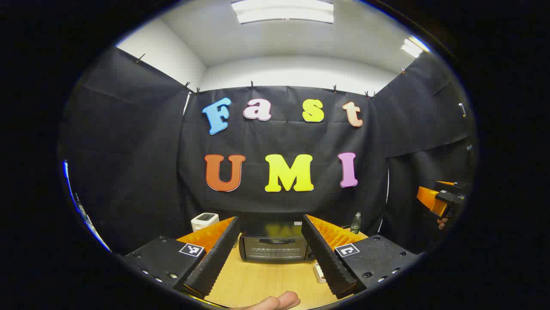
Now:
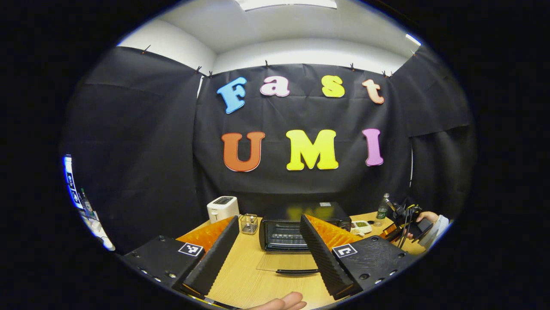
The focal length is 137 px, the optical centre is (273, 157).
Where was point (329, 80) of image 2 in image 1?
[310, 104]
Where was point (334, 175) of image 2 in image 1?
[309, 196]
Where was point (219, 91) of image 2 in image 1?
[204, 110]
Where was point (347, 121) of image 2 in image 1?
[324, 145]
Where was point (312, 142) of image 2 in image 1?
[289, 166]
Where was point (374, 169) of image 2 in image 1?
[349, 190]
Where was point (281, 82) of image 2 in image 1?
[264, 106]
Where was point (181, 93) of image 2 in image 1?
[169, 110]
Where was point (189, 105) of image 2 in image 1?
[175, 122]
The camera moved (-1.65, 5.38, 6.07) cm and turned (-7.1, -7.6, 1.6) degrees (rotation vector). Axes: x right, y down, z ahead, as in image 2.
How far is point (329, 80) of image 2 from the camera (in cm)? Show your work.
In image 1: (310, 104)
Lens distortion: too large to triangulate
Depth ≈ 83.4 cm
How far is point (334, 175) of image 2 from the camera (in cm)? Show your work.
In image 1: (309, 196)
Lens distortion: too large to triangulate
Depth ≈ 77.8 cm
